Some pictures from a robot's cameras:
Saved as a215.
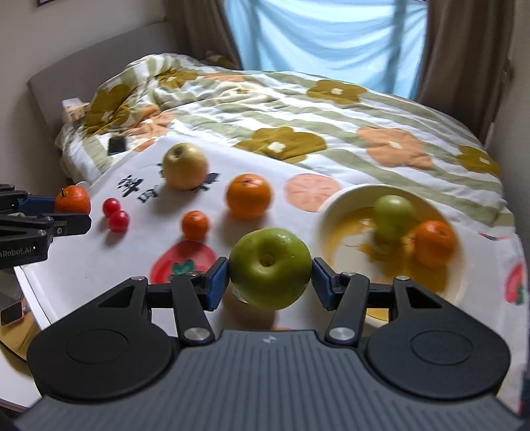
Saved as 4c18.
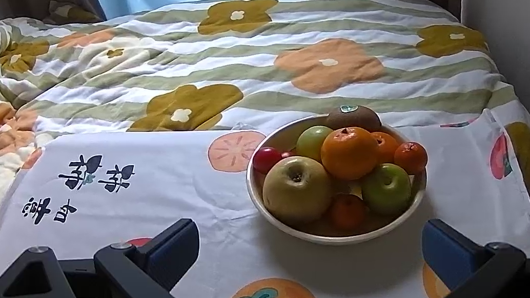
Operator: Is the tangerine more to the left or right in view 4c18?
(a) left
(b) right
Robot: (b) right
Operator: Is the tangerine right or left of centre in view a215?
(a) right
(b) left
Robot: (a) right
